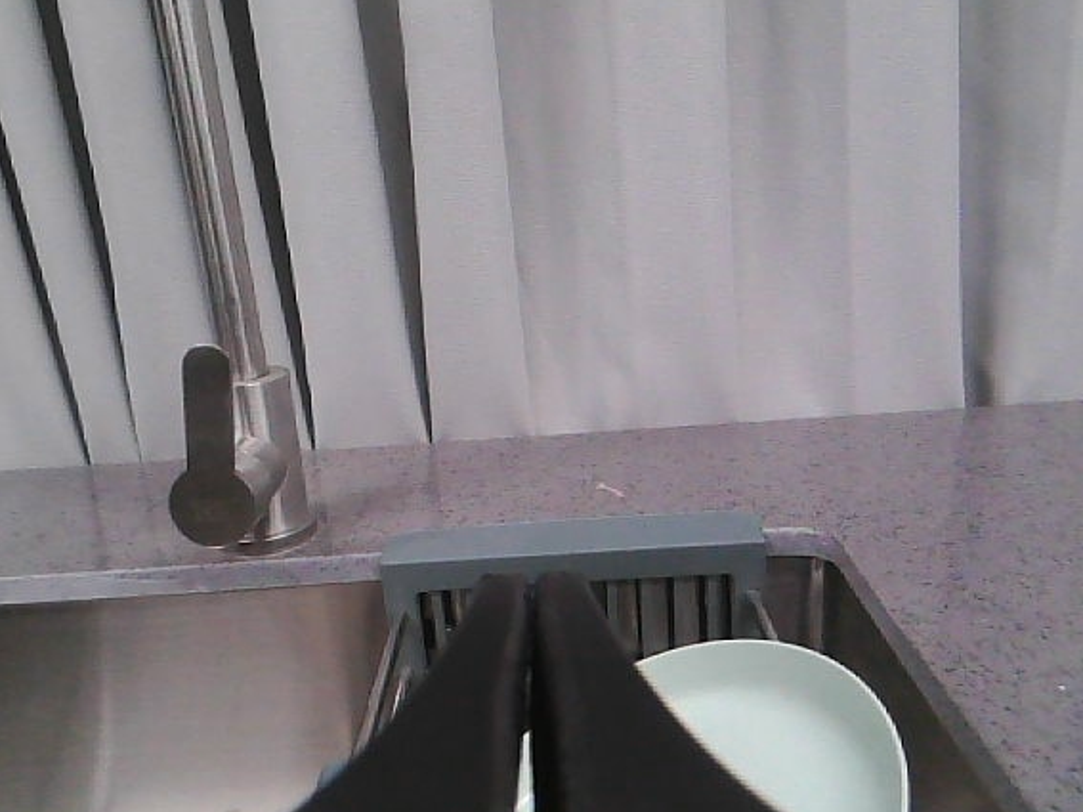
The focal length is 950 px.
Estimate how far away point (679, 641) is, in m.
0.493
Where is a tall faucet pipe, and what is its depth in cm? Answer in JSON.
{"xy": [180, 6], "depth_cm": 44.4}
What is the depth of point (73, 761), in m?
0.525
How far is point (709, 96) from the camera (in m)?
0.585
